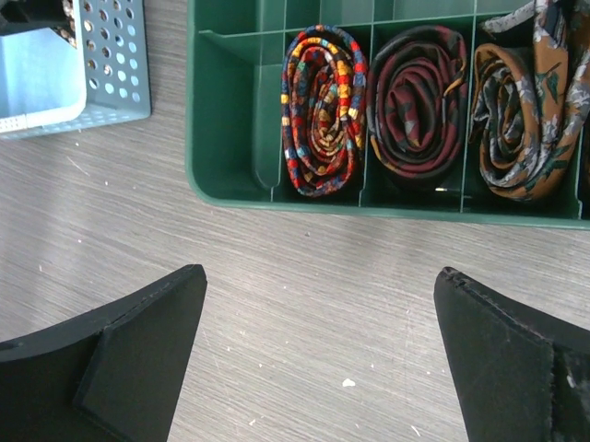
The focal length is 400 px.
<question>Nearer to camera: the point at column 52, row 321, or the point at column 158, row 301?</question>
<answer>point at column 158, row 301</answer>
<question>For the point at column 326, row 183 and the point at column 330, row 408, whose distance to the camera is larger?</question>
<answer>point at column 330, row 408</answer>
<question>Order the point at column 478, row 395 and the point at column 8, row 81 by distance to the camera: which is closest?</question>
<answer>point at column 478, row 395</answer>
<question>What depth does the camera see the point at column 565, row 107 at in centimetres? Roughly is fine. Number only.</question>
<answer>20</answer>
